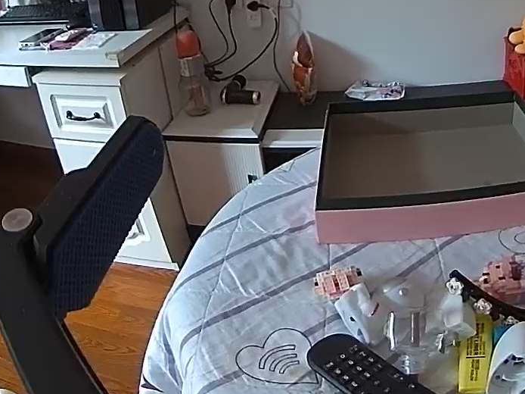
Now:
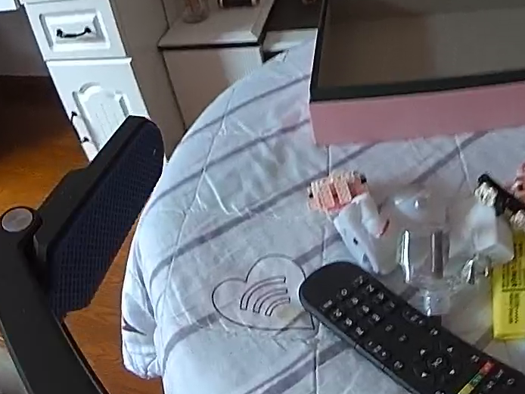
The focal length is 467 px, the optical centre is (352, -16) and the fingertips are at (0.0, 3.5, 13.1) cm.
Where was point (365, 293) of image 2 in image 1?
[358, 357]
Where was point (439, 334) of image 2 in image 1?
[415, 387]
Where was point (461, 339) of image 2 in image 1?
[433, 392]
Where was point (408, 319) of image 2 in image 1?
[391, 376]
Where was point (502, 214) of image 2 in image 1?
[467, 301]
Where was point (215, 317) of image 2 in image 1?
[238, 374]
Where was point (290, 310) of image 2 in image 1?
[299, 369]
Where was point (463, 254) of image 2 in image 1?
[435, 330]
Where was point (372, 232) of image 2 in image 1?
[365, 313]
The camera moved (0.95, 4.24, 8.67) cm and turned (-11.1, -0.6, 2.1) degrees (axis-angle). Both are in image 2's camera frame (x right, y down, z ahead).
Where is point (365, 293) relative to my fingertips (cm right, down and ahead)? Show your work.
Same point in image 1: (358, 357)
Lens distortion: too large to triangulate
Depth by eye ≈ 22.7 cm
Right of the camera ≈ 0.7 cm
Down from the camera ≈ 17.8 cm
From the fingertips = (right, down, depth) - fingertips = (0.7, 17.8, 22.7) - (0.0, 3.5, 13.1) = (0.7, 14.3, 9.6) cm
Between the fingers? no
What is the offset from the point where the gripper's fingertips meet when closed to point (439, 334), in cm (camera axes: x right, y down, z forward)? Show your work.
Same point in image 1: (415, 387)
Lens distortion: too large to triangulate
Depth by eye ≈ 19.7 cm
Right of the camera ≈ 4.7 cm
Down from the camera ≈ 18.9 cm
From the fingertips = (right, down, depth) - fingertips = (4.7, 18.9, 19.7) - (0.0, 3.5, 13.1) = (4.7, 15.4, 6.6) cm
Between the fingers? no
